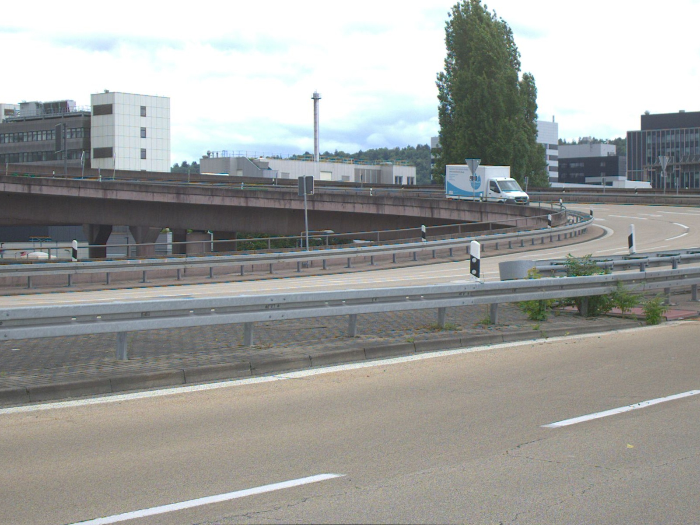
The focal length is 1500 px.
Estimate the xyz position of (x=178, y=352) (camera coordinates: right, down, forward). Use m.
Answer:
(-1.88, 0.98, 16.38)

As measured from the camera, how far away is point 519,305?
80.4ft

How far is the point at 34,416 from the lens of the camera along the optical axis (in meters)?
12.3

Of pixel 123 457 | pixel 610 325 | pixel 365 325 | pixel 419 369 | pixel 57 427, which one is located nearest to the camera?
pixel 123 457

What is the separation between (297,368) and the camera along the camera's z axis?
16197mm

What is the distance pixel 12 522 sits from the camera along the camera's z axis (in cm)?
792

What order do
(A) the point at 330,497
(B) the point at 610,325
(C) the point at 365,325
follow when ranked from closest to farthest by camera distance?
(A) the point at 330,497 < (C) the point at 365,325 < (B) the point at 610,325

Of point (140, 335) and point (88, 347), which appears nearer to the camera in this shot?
point (140, 335)

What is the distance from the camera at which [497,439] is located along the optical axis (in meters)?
11.3

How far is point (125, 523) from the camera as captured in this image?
787 cm

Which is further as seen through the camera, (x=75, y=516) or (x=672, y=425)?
(x=672, y=425)

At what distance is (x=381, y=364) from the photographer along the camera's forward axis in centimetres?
1677

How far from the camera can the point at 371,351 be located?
1718 centimetres

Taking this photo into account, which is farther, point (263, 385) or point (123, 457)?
point (263, 385)

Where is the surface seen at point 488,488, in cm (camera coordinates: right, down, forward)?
(85, 138, 923)

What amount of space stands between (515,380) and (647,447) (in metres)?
4.31

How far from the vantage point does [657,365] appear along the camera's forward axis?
666 inches

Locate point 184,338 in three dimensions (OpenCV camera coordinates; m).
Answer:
(-2.00, 0.91, 18.13)

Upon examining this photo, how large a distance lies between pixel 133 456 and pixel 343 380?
5300 mm

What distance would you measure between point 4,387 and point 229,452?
341 centimetres

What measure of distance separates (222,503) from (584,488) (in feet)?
7.50

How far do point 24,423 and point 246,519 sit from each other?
13.8ft

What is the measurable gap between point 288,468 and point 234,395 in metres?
4.06
